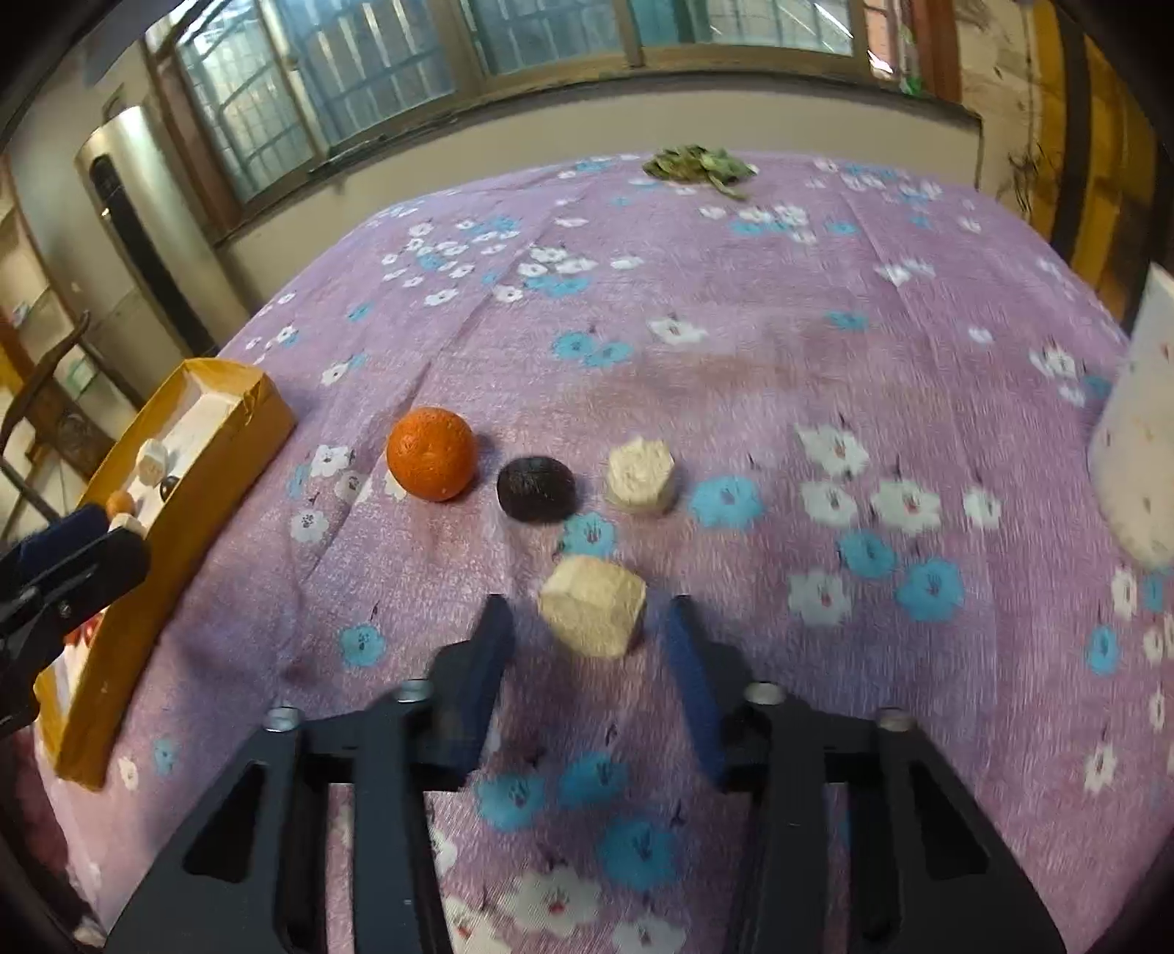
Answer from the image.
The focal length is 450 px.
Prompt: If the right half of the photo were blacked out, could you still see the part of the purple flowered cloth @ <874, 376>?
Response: no

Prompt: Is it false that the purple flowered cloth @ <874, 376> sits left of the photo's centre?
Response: yes

